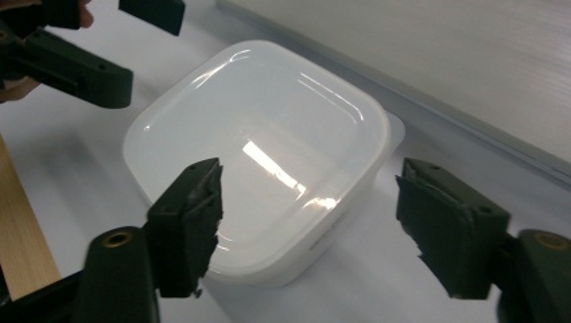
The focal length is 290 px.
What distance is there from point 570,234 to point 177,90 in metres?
0.23

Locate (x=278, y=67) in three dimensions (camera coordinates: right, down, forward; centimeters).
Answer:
(-0.4, -5.4, 17.0)

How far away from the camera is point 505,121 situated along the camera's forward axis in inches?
6.97

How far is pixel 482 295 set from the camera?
71 millimetres

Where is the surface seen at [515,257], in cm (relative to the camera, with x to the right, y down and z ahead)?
(5.0, 2.1, 6.3)

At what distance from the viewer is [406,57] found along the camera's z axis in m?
0.22

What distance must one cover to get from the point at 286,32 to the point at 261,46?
10.3cm

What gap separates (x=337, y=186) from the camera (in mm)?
129

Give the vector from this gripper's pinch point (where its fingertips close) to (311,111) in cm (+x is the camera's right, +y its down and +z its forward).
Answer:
(0.5, -3.2, 3.9)

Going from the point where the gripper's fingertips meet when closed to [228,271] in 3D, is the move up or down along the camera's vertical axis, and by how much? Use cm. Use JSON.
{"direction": "down", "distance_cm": 3.8}

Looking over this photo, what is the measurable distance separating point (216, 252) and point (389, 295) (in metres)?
0.10

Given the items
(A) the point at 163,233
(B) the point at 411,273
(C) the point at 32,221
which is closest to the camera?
(A) the point at 163,233

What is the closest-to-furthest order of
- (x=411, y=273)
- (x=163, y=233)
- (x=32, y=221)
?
(x=163, y=233) → (x=411, y=273) → (x=32, y=221)

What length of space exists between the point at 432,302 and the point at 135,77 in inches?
12.32

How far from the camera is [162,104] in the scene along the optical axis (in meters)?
0.17

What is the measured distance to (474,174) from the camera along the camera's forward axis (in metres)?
0.18

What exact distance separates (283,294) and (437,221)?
11.6cm

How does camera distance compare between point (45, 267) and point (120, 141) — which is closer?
point (45, 267)

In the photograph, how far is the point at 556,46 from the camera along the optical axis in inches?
7.74

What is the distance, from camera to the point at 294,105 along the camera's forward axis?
0.512 ft

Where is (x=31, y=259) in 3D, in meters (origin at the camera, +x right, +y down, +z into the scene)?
(-0.191, 0.074, 0.219)

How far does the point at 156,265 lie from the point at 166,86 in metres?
0.25

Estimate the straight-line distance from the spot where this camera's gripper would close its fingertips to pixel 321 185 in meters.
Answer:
0.02

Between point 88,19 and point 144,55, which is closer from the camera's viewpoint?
point 88,19

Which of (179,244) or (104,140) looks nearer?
(179,244)

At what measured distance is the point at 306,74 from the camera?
162 mm

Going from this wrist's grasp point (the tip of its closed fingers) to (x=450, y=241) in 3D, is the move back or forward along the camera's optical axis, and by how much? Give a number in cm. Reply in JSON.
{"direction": "back", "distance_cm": 3.9}
